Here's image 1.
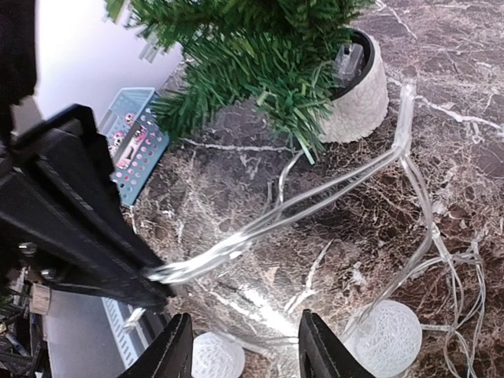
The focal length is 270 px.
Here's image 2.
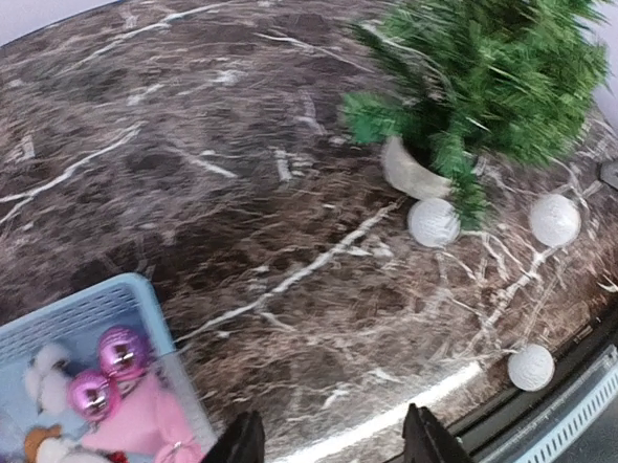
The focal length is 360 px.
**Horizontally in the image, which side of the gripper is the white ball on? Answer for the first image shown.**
right

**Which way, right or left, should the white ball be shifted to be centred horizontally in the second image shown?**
left

